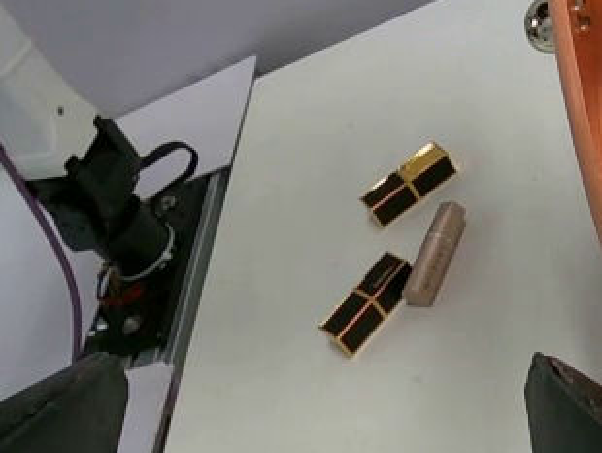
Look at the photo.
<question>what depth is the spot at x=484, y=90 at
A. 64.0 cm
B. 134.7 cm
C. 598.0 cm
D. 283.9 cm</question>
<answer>A. 64.0 cm</answer>
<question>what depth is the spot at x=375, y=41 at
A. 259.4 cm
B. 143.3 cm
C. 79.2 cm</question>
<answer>C. 79.2 cm</answer>
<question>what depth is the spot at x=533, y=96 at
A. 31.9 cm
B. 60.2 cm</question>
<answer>B. 60.2 cm</answer>
